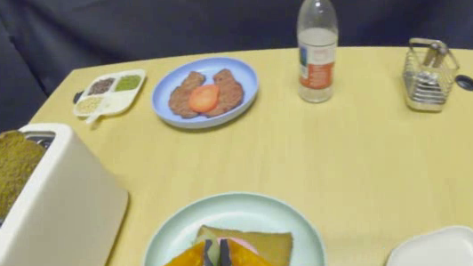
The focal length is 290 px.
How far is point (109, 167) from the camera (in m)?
0.46
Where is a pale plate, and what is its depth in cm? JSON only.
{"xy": [236, 210], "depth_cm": 33.7}
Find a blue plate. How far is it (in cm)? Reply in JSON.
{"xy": [216, 63], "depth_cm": 61.4}
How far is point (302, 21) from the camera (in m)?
0.40
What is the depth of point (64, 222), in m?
0.25
